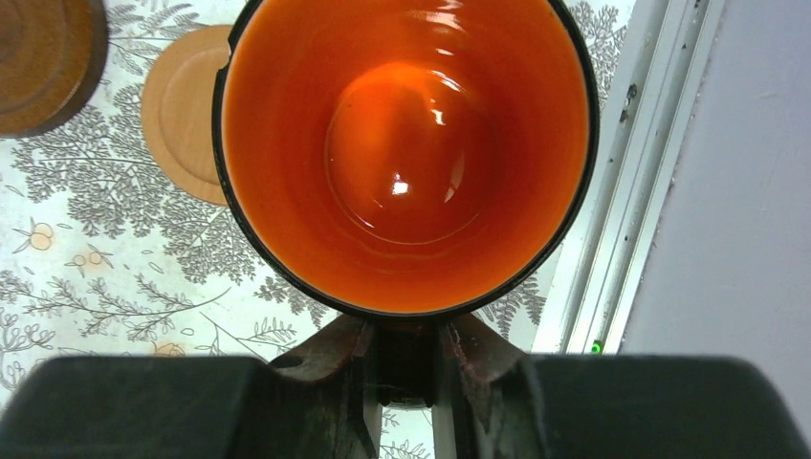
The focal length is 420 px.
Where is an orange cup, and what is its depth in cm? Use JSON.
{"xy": [406, 114], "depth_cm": 13.4}
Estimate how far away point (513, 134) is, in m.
0.123
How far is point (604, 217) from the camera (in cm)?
22.7
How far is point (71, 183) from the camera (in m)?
0.217
